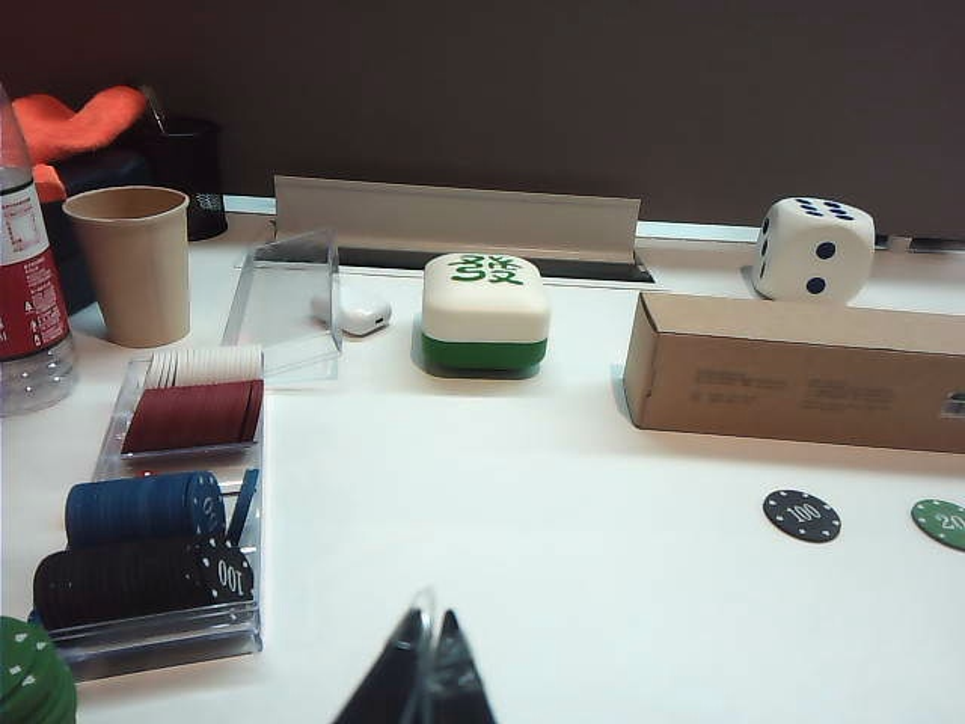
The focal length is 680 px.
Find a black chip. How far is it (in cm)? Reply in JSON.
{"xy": [799, 515], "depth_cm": 36.2}
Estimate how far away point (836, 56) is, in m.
0.666
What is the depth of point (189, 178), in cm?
63.3
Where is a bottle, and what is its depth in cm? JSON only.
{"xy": [26, 294], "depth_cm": 36.9}
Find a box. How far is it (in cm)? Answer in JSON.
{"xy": [799, 373], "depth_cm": 40.6}
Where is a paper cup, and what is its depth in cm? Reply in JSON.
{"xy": [133, 261], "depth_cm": 43.7}
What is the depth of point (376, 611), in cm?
28.9
